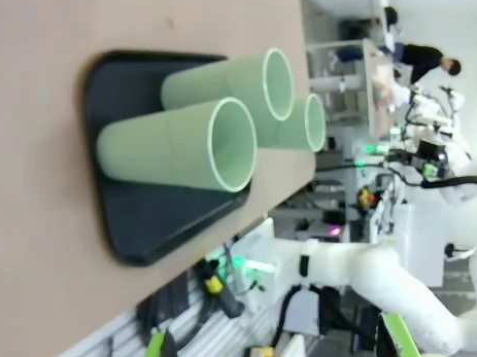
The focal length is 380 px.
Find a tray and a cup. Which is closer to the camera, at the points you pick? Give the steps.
Tray: at (149, 219), depth ≈ 46.8 cm
Cup: at (200, 145), depth ≈ 31.0 cm
Comparison: 31.0 < 46.8
Closer to the camera: cup
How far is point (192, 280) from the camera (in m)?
0.799
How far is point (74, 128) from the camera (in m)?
0.363
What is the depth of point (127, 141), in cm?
36.1
